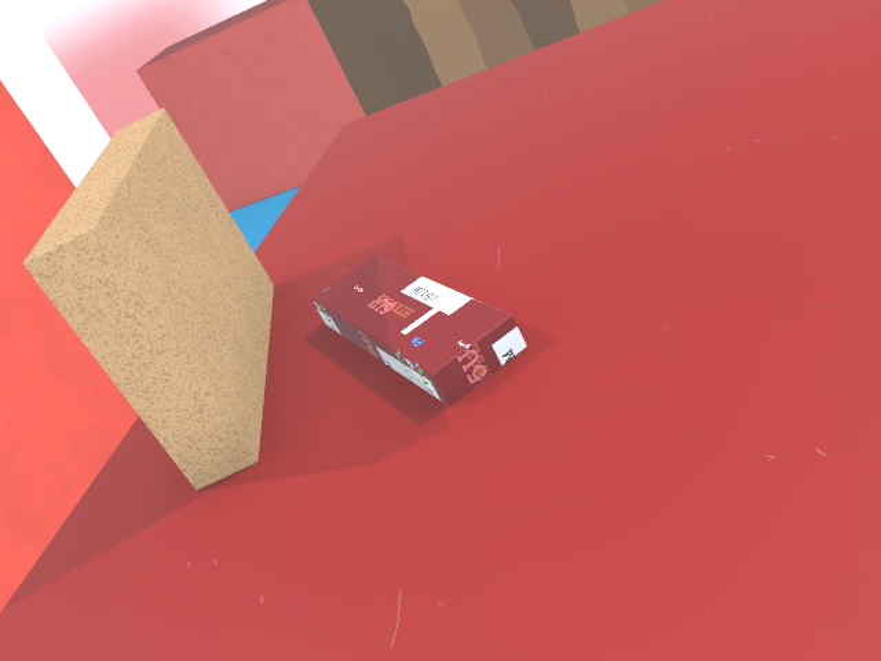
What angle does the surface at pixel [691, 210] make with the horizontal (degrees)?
0°
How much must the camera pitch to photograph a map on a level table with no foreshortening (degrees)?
63°
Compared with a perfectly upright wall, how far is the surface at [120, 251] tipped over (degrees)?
0°
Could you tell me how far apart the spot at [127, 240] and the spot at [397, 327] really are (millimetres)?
129 mm
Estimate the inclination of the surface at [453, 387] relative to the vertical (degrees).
0°
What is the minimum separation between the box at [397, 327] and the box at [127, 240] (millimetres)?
38 mm
